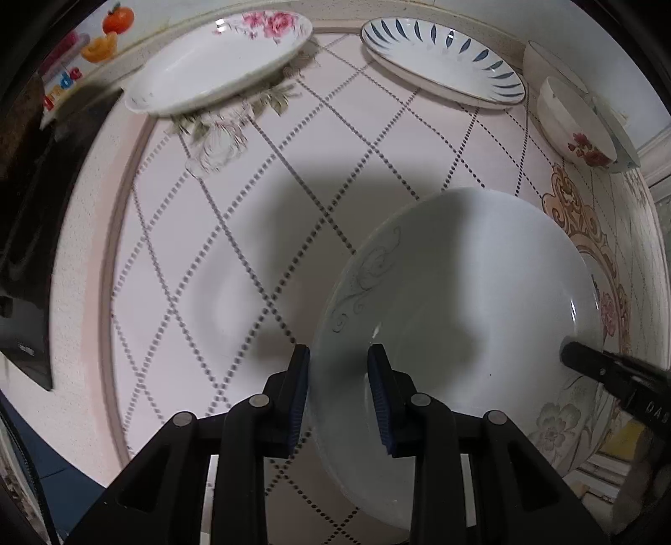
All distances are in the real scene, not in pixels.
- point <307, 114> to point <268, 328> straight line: 19 cm.
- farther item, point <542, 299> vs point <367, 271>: Point <542, 299>.
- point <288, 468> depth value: 15 cm.
